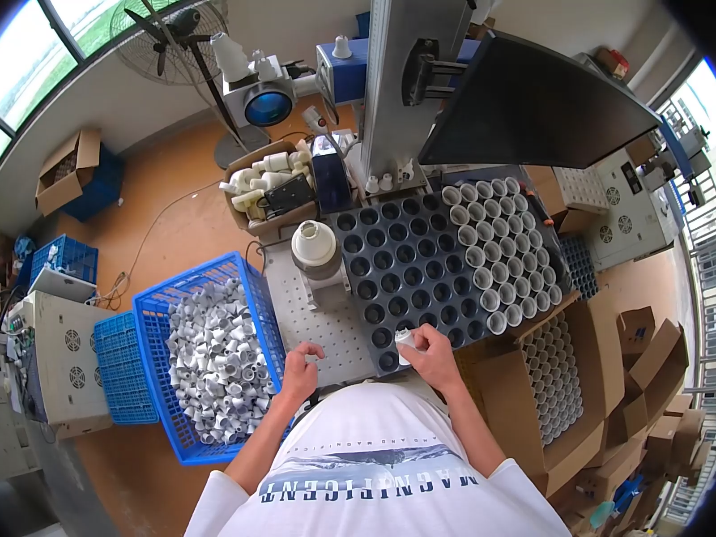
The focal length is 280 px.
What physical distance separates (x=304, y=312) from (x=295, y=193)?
27.3 cm

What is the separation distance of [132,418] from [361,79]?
1707 mm

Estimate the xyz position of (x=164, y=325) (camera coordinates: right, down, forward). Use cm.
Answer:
(-106.8, 30.5, 122.5)

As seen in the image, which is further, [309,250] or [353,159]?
[353,159]

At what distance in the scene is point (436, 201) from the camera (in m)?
0.654

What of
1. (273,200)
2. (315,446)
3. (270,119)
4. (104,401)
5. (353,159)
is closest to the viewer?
(315,446)

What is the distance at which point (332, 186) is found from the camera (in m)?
0.900

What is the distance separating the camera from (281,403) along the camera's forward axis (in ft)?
1.338

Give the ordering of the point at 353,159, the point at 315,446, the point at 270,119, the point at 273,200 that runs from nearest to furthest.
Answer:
the point at 315,446 → the point at 270,119 → the point at 273,200 → the point at 353,159

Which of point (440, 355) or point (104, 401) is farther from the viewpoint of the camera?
point (104, 401)

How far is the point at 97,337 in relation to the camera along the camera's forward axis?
3.182ft

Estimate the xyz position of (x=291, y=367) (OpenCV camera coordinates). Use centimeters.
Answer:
(-11.0, 16.5, 42.8)

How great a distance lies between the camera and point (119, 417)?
890 mm

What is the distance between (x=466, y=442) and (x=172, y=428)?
1.221m

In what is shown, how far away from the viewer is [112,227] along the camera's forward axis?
1.519 meters

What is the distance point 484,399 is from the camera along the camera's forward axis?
2.533ft

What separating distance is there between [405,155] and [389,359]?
1.492 ft

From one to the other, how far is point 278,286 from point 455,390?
45.4 cm

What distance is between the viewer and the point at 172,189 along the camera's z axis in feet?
5.085

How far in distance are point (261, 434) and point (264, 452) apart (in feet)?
0.112

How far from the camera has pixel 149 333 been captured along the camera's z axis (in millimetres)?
1070

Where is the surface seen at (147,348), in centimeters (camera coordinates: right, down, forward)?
(-96.2, 35.8, 94.5)

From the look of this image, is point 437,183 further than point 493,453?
Yes
